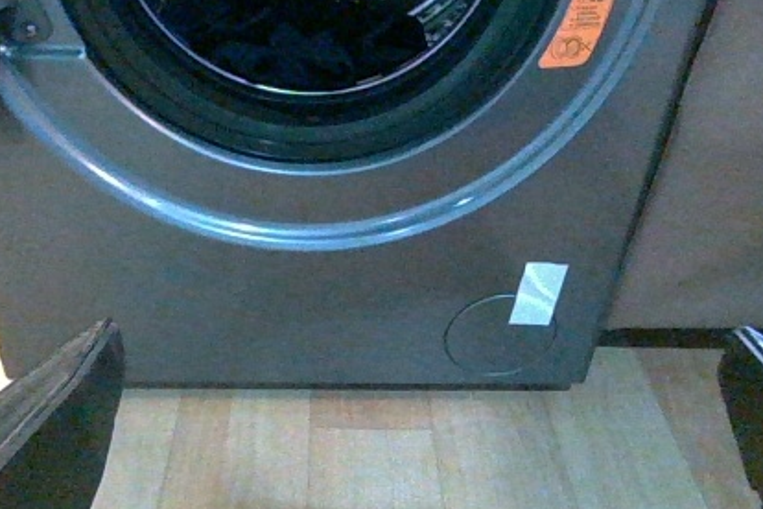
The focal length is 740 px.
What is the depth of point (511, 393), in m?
0.79
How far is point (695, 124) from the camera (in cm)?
62.8
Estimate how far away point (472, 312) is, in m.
0.73
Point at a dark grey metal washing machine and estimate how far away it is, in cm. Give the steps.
Location: (214, 166)
Endpoints: (0, 71), (684, 71)
Apparent size = 684 − 0 = 684 px
Real size ≈ 52.6 cm
Depth = focal length × real size ÷ apparent size = 740 × 52.6 ÷ 684 = 56.9 cm
